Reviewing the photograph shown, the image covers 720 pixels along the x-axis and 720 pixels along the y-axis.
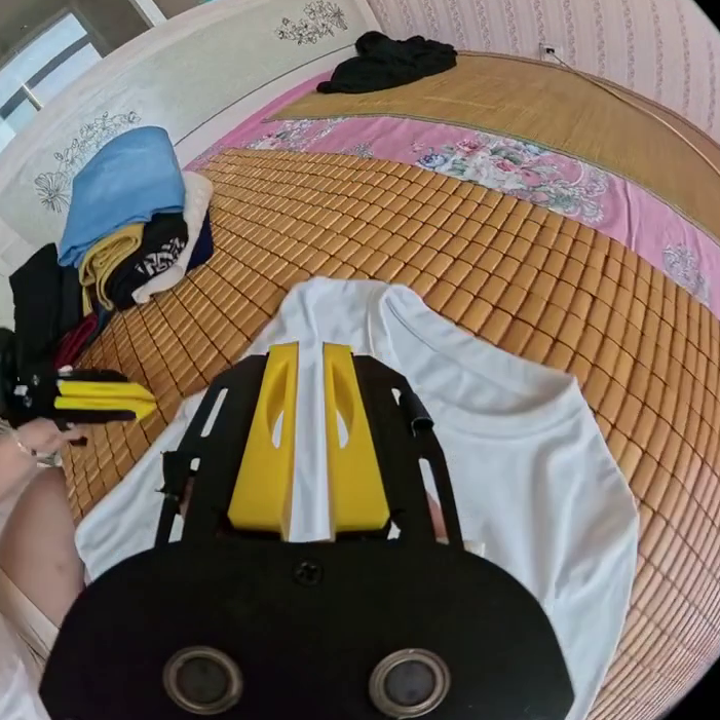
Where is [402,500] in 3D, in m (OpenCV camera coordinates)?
(0.011, 0.034, 0.065)

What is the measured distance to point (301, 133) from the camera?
536 mm

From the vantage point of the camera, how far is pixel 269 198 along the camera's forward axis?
1.386ft

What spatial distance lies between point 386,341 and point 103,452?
39.5 centimetres

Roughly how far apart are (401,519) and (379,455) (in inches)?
0.72

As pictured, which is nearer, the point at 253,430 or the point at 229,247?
the point at 253,430

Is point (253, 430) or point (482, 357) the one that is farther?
point (482, 357)

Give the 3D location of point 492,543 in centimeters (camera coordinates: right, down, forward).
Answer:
(10.1, 13.2, 17.8)

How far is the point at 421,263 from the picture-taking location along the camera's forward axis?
0.292 metres

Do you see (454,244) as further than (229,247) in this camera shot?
No

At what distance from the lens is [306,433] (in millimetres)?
242

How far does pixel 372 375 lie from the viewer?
0.329 ft

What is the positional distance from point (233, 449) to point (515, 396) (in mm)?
212

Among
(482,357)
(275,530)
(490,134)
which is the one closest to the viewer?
(275,530)

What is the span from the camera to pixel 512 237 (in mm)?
283

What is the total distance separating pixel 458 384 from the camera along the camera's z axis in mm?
231

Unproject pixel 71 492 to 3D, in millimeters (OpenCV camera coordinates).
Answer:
(-415, 209, 258)

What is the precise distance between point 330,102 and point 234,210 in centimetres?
50.1

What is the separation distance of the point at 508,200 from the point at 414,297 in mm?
199

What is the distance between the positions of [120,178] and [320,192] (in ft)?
1.068

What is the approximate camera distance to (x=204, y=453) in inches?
2.65

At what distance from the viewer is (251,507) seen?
2.30 inches

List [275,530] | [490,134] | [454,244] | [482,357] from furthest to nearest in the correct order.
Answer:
[490,134]
[454,244]
[482,357]
[275,530]
